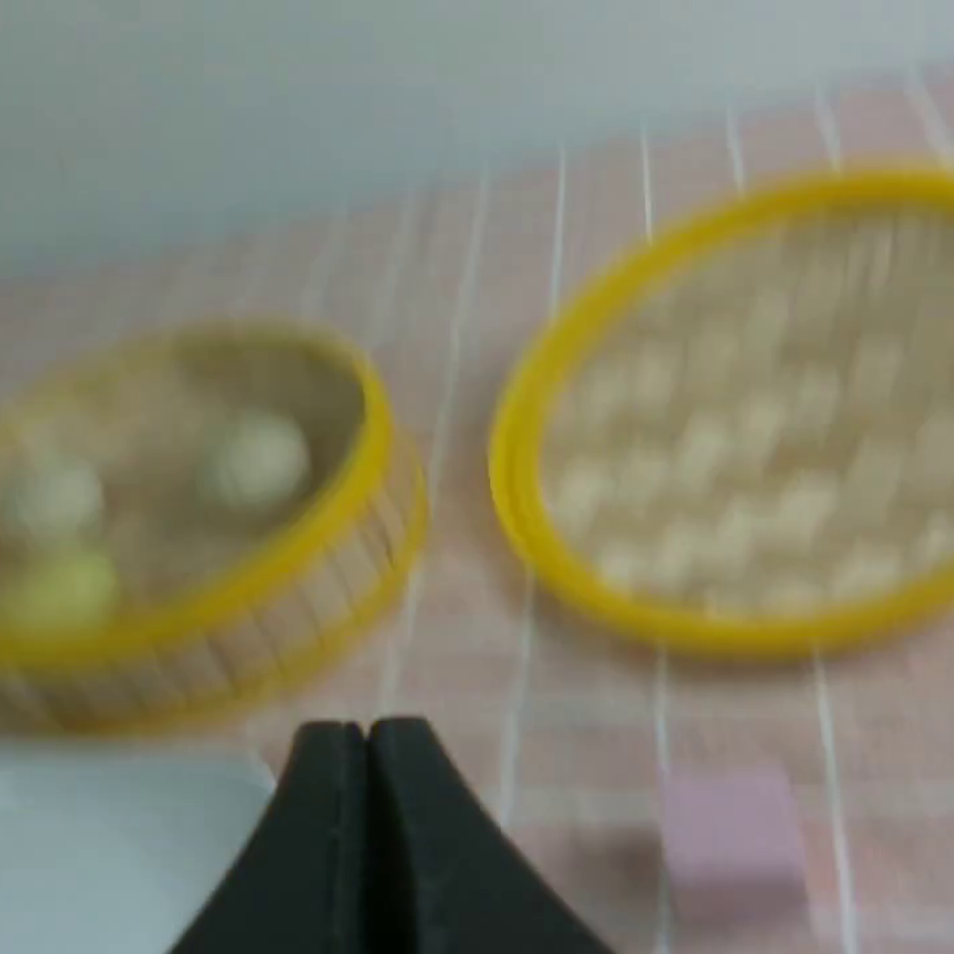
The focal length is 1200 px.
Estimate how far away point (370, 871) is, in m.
0.090
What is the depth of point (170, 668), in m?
0.433
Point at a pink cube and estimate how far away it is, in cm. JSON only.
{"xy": [728, 812], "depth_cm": 32.1}
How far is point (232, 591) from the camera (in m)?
0.420
